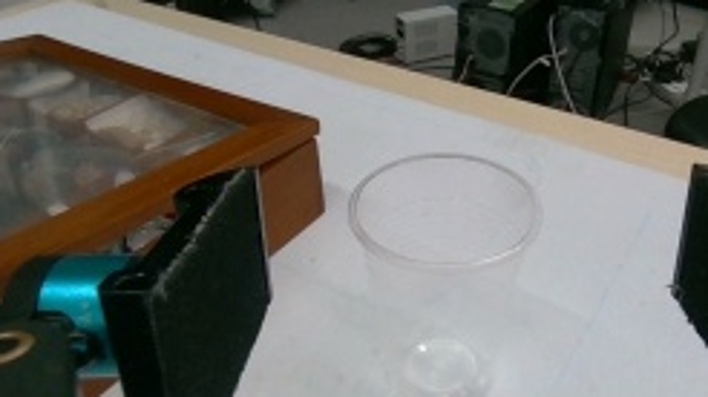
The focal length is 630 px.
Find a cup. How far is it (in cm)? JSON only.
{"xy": [447, 211], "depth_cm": 26.4}
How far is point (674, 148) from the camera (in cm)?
46.6
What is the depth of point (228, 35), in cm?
62.3
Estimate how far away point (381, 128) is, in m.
0.46
